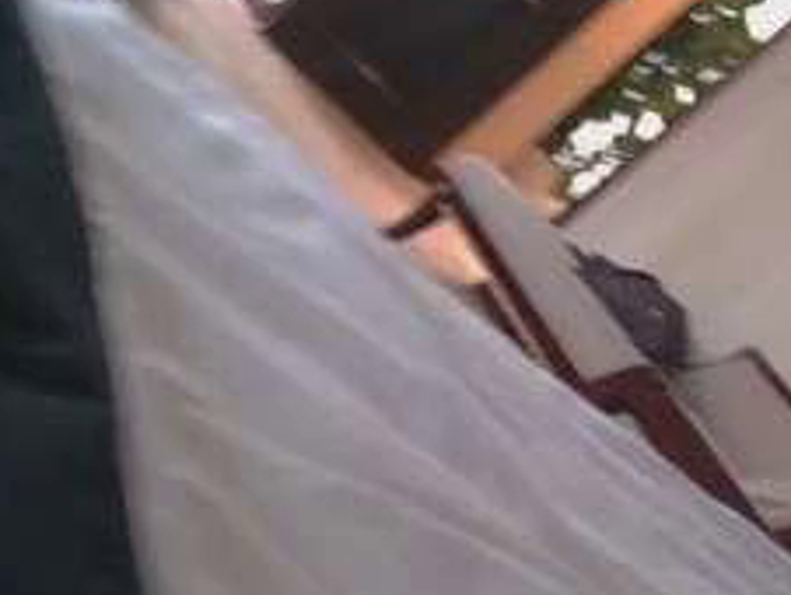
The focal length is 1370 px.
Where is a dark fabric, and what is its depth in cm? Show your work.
Pixel: (642, 306)
Endpoints: (587, 253), (689, 354)
Size in pixels = √((689 − 587)² + (354 − 253)²) = 144 px
True size ≈ 46.3 cm
Distance = focal length × true size / size in pixels = 1370 × 46.3 / 144 = 440.5 cm
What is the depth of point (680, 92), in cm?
531.7
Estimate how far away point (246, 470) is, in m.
0.405
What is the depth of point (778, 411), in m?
3.889
